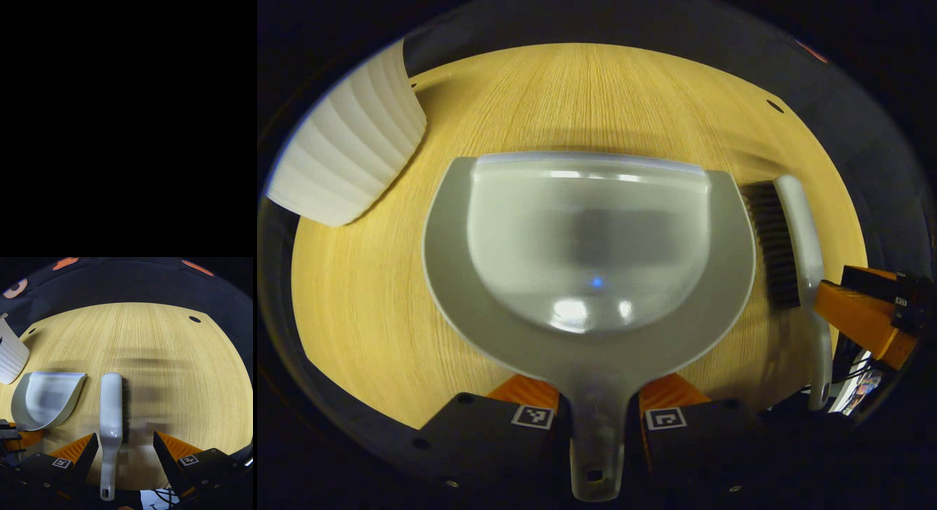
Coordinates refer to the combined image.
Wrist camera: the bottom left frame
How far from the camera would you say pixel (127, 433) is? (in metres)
approx. 0.165 m
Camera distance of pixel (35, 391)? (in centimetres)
approx. 20.4 cm
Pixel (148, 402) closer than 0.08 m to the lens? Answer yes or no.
no
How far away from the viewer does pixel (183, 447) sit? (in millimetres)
approx. 85 mm
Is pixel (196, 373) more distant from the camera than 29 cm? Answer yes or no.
no
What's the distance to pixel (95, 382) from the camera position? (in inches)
approx. 8.0 in
